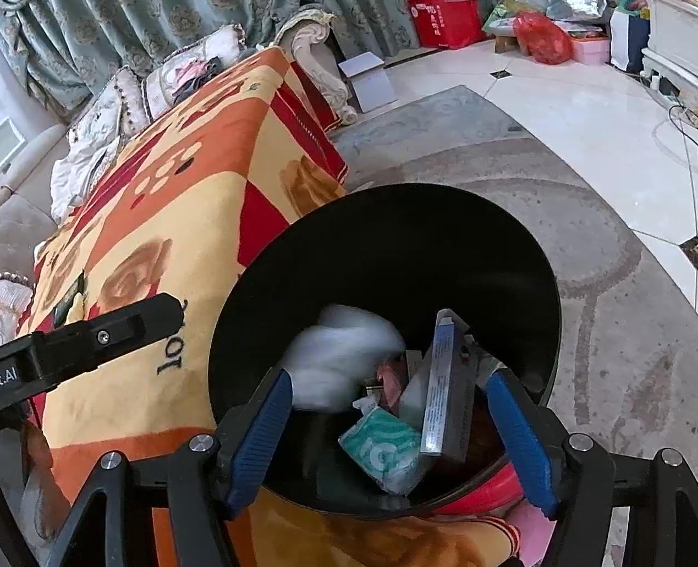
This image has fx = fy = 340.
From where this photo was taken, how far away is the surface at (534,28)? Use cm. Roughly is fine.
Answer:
106 centimetres.
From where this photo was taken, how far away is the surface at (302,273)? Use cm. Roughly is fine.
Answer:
26 centimetres.
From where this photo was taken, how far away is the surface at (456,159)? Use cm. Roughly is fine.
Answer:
94 centimetres.
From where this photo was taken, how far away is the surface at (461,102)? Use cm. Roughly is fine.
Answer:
114 centimetres.
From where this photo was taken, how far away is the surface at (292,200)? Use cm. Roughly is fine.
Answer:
45 centimetres.
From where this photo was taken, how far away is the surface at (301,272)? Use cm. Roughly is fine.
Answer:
25 centimetres.
